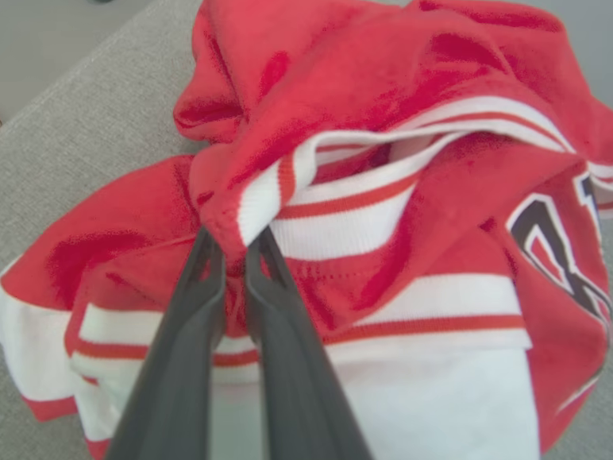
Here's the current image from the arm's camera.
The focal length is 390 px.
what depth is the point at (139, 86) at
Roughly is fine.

20 centimetres

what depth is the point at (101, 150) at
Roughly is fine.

18 centimetres

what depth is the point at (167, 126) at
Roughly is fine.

19 centimetres

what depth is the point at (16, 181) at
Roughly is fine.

17 centimetres

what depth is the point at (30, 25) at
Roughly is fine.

59 centimetres

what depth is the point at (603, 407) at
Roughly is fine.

20 centimetres

